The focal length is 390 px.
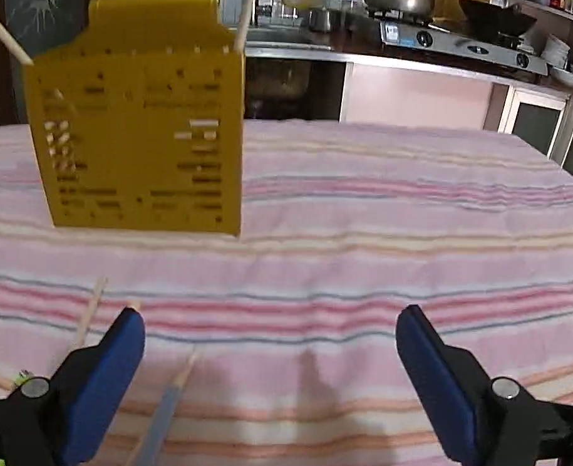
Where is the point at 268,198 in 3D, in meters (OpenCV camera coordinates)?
(-0.015, -0.028, 0.317)

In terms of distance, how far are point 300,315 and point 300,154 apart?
19.8 cm

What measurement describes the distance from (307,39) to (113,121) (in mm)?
1021

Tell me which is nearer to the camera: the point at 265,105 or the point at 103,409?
the point at 103,409

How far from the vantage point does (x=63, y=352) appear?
0.584 feet

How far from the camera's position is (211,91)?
0.22 metres

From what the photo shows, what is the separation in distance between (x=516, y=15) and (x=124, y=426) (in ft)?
4.99

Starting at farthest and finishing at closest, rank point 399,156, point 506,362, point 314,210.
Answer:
point 399,156, point 314,210, point 506,362

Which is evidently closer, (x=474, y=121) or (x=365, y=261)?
(x=365, y=261)

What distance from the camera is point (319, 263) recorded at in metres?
0.26

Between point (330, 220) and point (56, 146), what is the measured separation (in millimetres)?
210

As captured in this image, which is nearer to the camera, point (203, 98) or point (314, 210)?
point (203, 98)

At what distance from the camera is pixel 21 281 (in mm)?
212

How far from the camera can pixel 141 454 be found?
14.3 cm

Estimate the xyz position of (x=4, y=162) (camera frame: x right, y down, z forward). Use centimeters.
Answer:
(-30.4, -7.1, 33.0)

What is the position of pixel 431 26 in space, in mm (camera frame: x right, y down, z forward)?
(513, -703, 1136)

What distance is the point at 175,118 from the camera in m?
0.23

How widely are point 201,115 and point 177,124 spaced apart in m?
0.02

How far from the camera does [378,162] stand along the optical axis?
37.6 centimetres

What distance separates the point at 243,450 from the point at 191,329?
0.250 ft

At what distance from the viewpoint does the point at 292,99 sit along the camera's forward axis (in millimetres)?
1113

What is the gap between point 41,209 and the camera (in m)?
0.28

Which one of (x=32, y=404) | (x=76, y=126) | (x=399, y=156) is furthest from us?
(x=399, y=156)
